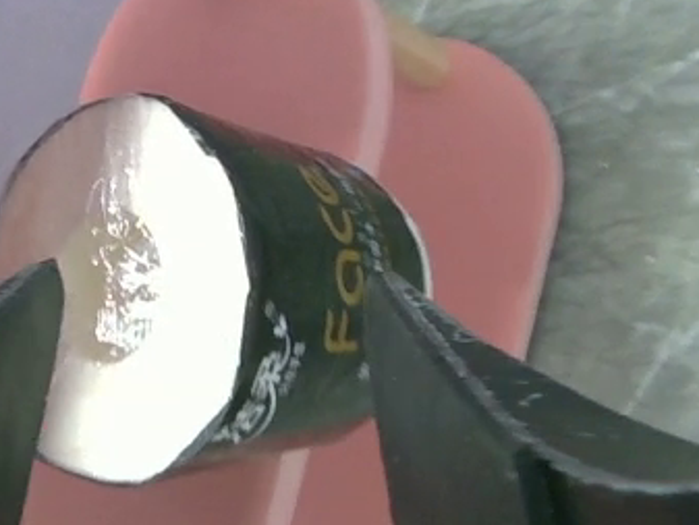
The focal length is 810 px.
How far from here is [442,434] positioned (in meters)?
0.095

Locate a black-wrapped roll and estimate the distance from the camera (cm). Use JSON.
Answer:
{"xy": [301, 262], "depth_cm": 17.2}

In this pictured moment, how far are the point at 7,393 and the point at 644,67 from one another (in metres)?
0.401

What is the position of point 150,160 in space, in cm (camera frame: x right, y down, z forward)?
(-4.4, -2.2, 17.3)

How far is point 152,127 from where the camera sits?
173 millimetres

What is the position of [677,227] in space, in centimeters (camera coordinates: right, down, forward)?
(15.9, -1.9, 42.1)

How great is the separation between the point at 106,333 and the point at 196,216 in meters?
0.033

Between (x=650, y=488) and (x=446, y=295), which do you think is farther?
(x=446, y=295)

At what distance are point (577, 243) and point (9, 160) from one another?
0.318 m

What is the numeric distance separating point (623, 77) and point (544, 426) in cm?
39.8

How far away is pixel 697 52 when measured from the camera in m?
0.423

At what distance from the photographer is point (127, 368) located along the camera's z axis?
17.0 centimetres

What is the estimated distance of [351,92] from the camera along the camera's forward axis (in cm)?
29.9

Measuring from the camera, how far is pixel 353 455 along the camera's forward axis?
480 mm

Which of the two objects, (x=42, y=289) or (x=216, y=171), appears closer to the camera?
(x=42, y=289)

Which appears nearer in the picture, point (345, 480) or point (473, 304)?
point (473, 304)

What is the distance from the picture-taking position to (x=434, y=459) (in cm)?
9.8

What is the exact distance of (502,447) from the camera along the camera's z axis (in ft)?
0.247
